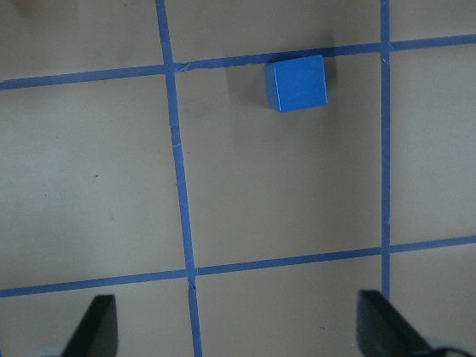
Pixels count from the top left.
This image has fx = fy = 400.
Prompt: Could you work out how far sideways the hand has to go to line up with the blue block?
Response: 7.3 cm to the right.

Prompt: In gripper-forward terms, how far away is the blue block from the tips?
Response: 23.8 cm.

